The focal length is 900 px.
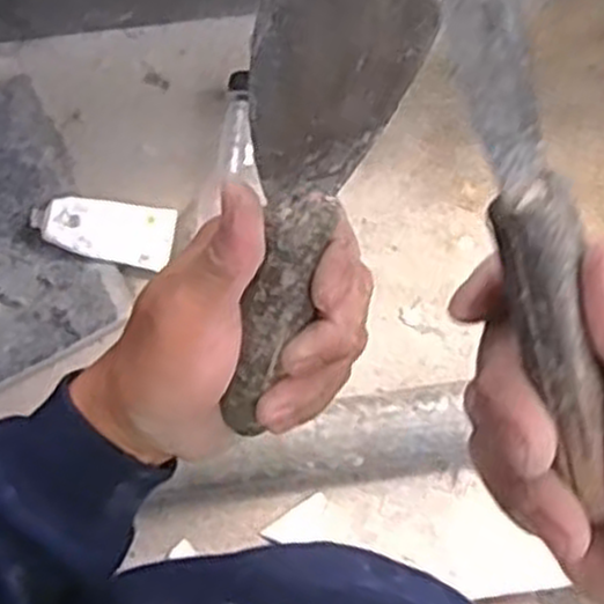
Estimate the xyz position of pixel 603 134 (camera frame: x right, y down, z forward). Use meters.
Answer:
(0.230, -0.128, 0.676)

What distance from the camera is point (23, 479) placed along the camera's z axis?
36.2 cm

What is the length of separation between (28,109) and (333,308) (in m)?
0.43

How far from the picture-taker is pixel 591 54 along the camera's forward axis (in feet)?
2.24

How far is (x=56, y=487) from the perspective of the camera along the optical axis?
14.29 inches

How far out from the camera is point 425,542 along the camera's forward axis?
0.67 meters

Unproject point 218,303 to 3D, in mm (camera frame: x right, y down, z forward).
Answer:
(-29, 0, 321)

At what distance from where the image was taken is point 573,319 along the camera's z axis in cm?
23.8

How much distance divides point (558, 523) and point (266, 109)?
0.14 metres

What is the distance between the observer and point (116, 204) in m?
0.67

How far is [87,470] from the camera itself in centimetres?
36.5

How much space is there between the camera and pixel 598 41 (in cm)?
68.4

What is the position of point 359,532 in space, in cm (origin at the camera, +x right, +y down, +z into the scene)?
(4.0, 15.7, 66.5)

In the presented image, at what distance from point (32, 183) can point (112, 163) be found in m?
0.06

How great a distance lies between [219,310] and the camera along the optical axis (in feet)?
1.06
